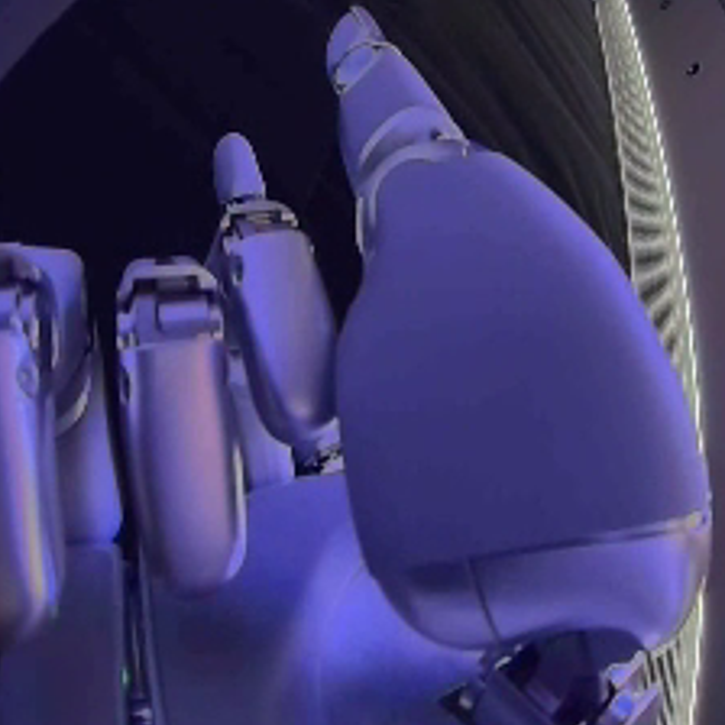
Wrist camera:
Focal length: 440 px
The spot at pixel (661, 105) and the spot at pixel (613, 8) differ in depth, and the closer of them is the spot at pixel (661, 105).
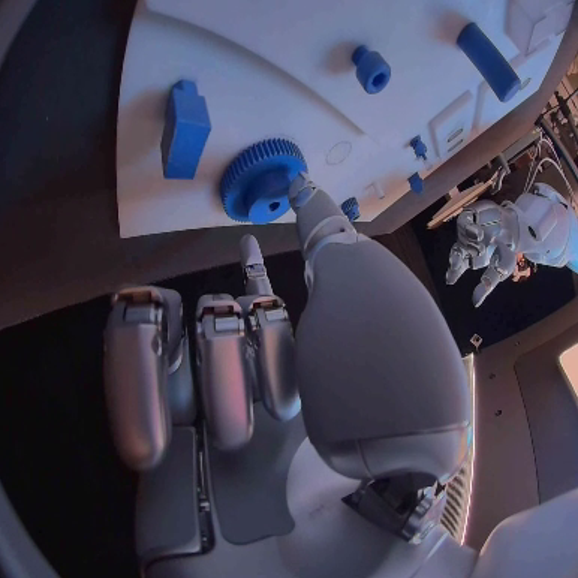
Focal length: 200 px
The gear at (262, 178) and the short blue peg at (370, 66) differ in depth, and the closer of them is the short blue peg.
